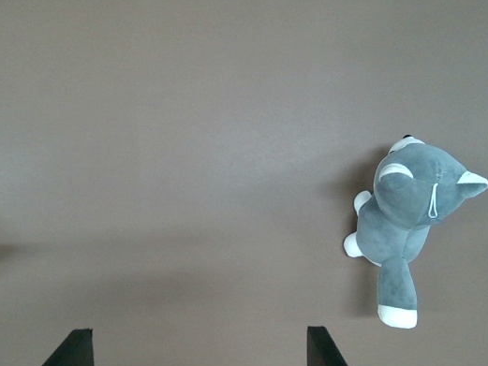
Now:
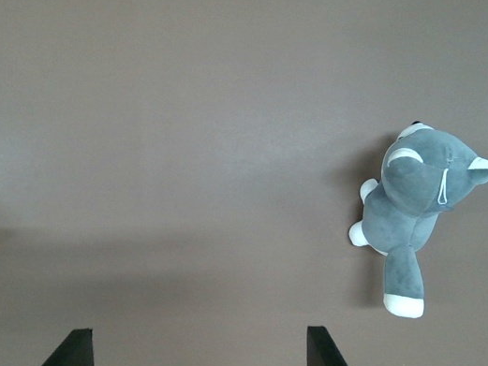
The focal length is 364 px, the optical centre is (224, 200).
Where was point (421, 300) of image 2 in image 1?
[414, 311]
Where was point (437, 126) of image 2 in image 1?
[428, 139]
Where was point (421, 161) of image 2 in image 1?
[411, 176]
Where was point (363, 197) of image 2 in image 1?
[357, 209]
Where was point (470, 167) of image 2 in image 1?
[459, 181]
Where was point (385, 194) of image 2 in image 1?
[378, 207]
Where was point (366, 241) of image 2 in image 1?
[361, 253]
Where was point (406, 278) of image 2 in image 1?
[400, 290]
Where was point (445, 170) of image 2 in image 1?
[435, 185]
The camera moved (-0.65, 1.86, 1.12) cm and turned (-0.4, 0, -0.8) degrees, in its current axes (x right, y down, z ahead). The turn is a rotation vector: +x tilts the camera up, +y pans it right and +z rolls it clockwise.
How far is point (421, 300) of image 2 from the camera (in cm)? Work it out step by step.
Match in image 1: (414, 311)
Lens distortion: small
With the camera's turn undone = (414, 311) rotated by (0.4, 0, 0.8) degrees = (412, 311)
Disparity in y = 311 - 300 = 11 px
Pixels from centre = 311 - 200 = 111 px
Depth = (focal length * move down - pixels from centre * move ahead) / disparity = (364 * 1.86 - 111 * 1.12) / 11 = (677.04 - 124.32) / 11 = 552.72 / 11 = 50.2 cm
